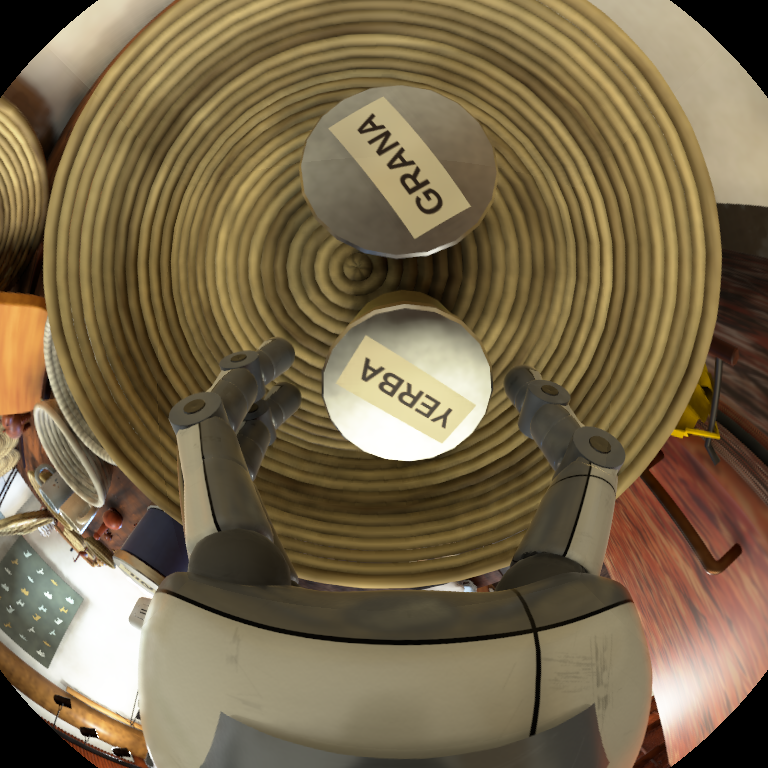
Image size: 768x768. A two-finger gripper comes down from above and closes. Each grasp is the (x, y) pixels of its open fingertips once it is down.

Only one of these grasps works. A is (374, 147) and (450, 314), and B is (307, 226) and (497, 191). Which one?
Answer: B

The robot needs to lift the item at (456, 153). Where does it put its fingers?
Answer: [[296, 188], [501, 195]]

